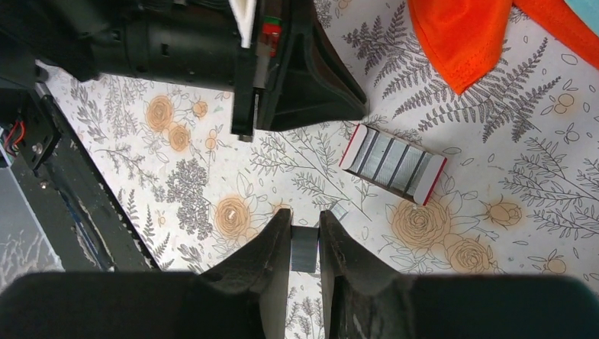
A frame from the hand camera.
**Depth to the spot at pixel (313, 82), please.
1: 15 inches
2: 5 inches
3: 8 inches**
3

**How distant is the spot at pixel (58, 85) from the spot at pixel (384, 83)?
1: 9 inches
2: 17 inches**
2

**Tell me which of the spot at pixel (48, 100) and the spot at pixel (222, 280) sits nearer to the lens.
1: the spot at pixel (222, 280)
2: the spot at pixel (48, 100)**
1

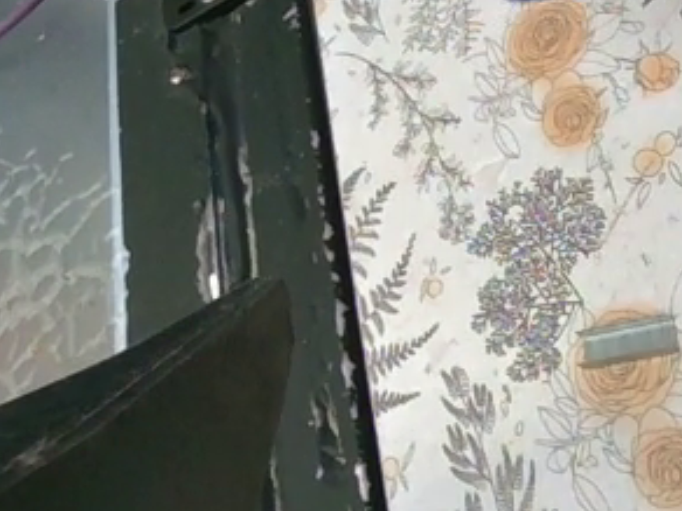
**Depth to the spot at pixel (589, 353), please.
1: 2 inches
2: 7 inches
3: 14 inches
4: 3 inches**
3

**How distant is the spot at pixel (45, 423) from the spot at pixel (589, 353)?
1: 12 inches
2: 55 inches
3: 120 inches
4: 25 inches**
1

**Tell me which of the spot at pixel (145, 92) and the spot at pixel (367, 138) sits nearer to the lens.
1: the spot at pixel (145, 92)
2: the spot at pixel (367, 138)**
2

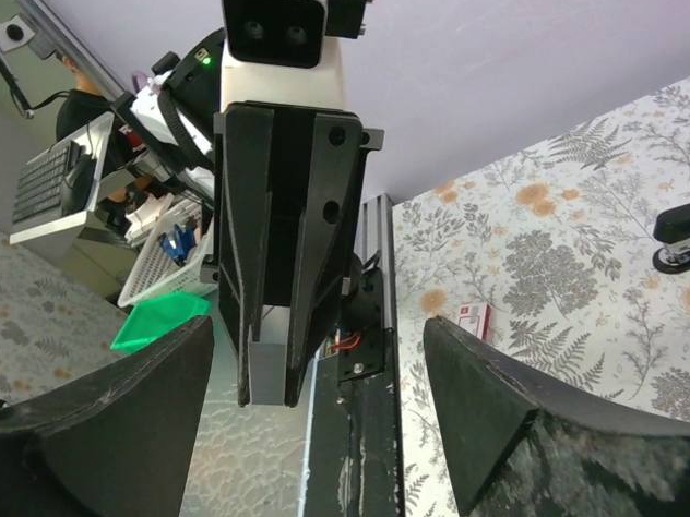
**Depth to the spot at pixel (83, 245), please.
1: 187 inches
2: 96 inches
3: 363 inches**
2

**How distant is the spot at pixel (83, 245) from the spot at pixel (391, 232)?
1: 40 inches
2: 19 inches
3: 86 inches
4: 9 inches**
3

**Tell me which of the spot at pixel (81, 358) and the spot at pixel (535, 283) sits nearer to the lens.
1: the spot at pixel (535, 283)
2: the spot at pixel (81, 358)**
1

